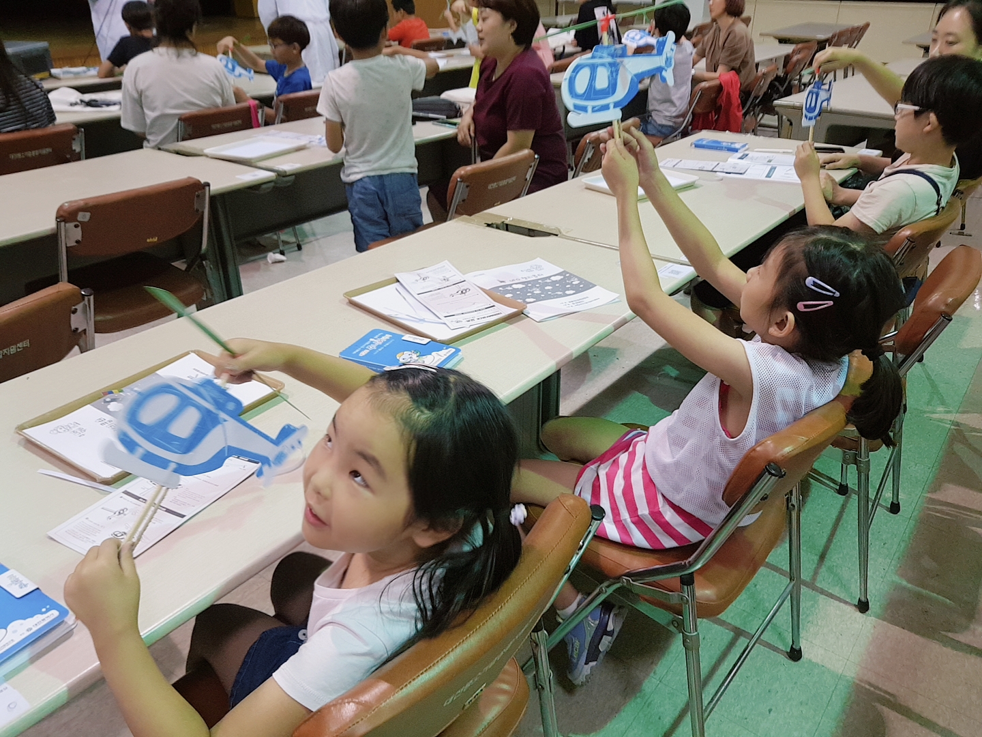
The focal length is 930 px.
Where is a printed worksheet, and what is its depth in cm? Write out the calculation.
Location: (102, 422)
Endpoints: (45, 447), (259, 382)
Apparent size = √((259 - 45)² + (447 - 382)²) = 224 px
True size ≈ 29.1 cm
Distance from the camera = focal length · true size / apparent size = 930 · 29.1 / 224 = 120.8 cm
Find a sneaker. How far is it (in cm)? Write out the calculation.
Location: (592, 641)
Endpoints: (569, 679), (613, 604)
Apparent size = √((613 - 569)² + (679 - 604)²) = 87 px
True size ≈ 14.2 cm
Distance from the camera = focal length · true size / apparent size = 930 · 14.2 / 87 = 151.8 cm
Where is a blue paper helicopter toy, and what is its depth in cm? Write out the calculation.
Location: (191, 433)
Endpoints: (117, 428), (301, 441)
Apparent size = √((301 - 117)² + (441 - 428)²) = 184 px
True size ≈ 19.0 cm
Distance from the camera = focal length · true size / apparent size = 930 · 19.0 / 184 = 96.0 cm
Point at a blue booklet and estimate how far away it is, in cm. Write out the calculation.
Location: (399, 351)
Endpoints: (341, 351), (462, 356)
Apparent size = √((462 - 341)² + (356 - 351)²) = 121 px
True size ≈ 18.2 cm
Distance from the camera = focal length · true size / apparent size = 930 · 18.2 / 121 = 139.9 cm
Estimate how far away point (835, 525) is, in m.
1.97
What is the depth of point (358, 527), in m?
0.94
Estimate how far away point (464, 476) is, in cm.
95.2
